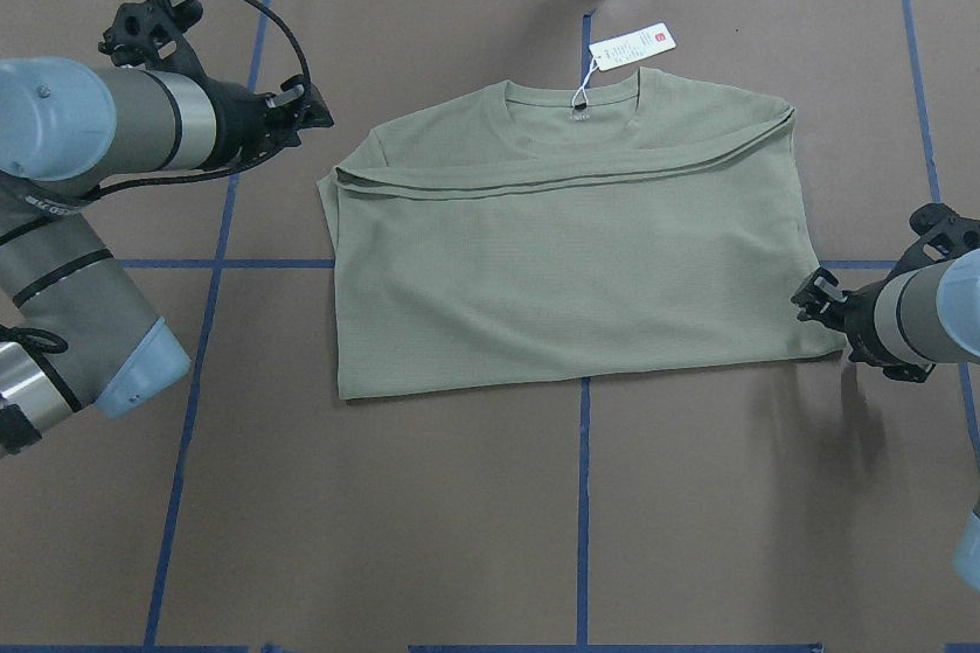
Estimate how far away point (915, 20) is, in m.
1.026
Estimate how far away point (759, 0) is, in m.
1.031
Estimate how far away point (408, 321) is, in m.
0.862
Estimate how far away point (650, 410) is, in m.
0.838
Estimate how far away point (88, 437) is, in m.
0.823
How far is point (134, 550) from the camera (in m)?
0.787
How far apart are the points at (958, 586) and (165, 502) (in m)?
0.774
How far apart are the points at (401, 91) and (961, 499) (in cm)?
77.4
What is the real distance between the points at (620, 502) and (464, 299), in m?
0.268
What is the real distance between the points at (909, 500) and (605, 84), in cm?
58.6
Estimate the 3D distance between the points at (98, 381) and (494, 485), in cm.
35.6
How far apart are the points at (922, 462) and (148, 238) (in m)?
0.861
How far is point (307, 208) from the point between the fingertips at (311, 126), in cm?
12.2
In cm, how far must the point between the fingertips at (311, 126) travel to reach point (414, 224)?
14.1
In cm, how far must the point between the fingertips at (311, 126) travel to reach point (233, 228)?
16.5
